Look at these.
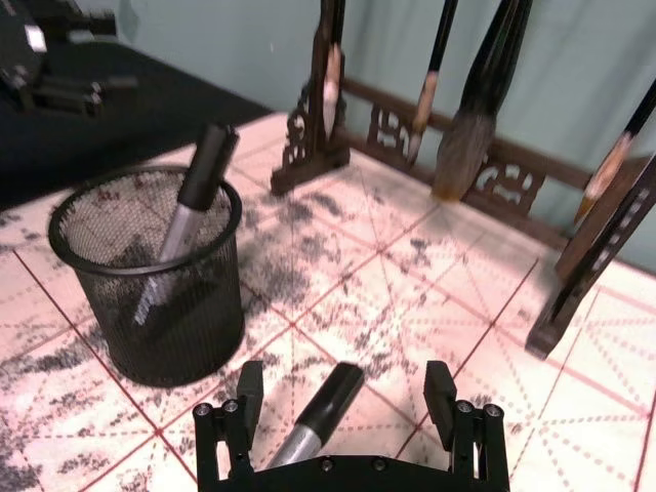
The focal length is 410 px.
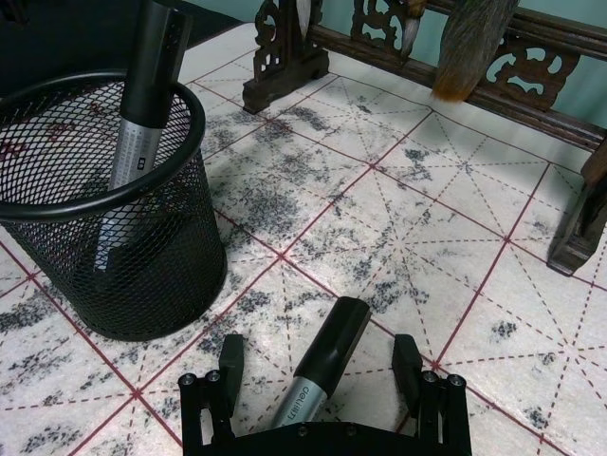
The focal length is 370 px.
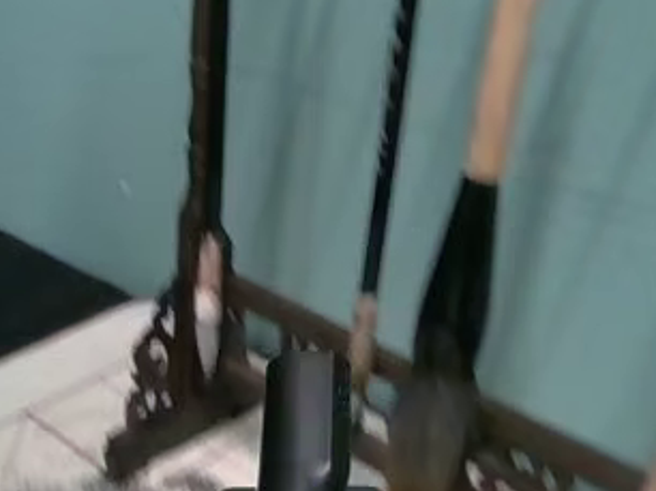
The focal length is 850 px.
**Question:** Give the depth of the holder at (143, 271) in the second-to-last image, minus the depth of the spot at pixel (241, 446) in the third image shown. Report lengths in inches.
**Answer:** -11.8 inches

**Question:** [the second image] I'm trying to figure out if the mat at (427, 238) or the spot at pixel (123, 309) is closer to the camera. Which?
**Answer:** the spot at pixel (123, 309)

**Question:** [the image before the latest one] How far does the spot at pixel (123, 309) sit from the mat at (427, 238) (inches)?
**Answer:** 6.7 inches

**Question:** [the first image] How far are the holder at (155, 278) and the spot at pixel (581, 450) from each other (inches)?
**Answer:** 9.4 inches

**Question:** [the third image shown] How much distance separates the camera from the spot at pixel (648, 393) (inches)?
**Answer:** 15.9 inches

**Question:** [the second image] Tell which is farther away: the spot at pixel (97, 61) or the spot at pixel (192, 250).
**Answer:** the spot at pixel (97, 61)

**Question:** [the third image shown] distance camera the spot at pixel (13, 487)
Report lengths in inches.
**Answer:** 15.8 inches

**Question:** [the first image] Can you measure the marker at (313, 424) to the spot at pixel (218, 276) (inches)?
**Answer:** 3.5 inches

